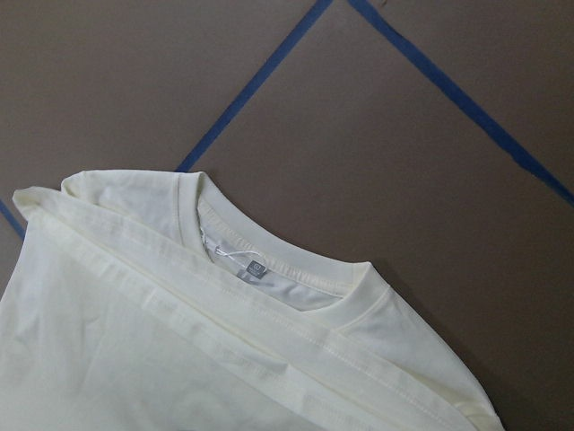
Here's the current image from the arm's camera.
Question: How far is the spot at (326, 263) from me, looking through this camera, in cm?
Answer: 33.5 cm.

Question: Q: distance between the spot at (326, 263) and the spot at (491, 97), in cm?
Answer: 17.1 cm.

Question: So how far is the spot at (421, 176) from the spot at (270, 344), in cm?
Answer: 18.5 cm.

